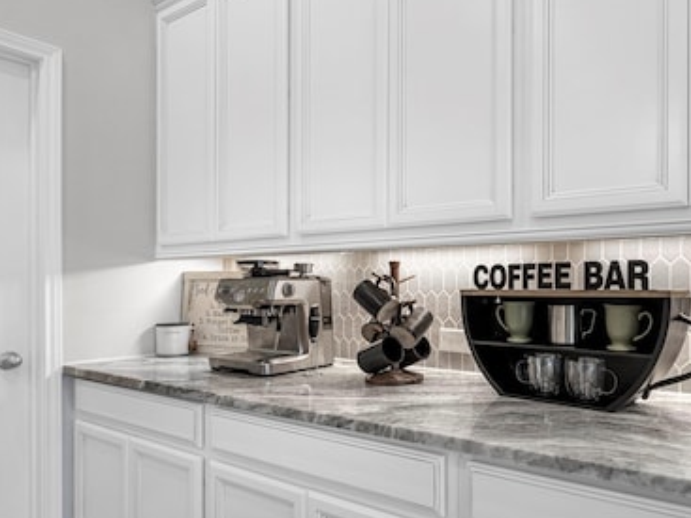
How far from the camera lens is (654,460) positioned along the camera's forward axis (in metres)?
0.94

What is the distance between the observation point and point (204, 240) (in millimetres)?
2472

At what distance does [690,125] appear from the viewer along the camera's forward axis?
1195 millimetres

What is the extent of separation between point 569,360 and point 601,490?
1.51 ft

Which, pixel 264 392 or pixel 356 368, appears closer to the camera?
pixel 264 392

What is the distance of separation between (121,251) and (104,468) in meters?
0.92

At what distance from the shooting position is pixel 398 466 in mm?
1299

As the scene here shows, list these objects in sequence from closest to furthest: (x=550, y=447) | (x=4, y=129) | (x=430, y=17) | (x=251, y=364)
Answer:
(x=550, y=447)
(x=430, y=17)
(x=251, y=364)
(x=4, y=129)

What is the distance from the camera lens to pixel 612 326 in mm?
1310

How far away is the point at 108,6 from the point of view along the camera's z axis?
268 centimetres

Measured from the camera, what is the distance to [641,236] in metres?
1.29

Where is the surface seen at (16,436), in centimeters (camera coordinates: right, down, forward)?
(-127, 71, 244)

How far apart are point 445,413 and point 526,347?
30 cm

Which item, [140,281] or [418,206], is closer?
[418,206]

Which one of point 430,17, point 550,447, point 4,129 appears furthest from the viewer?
point 4,129

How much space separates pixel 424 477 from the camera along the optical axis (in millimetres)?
1249

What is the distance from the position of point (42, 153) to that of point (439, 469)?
207 centimetres

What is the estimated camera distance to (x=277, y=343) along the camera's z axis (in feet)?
7.11

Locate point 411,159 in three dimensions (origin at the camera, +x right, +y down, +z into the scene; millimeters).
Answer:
(212, -307, 1738)

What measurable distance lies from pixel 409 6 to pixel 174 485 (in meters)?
1.72

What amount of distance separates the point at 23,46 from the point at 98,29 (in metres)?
0.33

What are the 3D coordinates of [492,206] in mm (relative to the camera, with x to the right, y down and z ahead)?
(417, -148, 1535)

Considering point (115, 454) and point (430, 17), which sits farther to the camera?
point (115, 454)
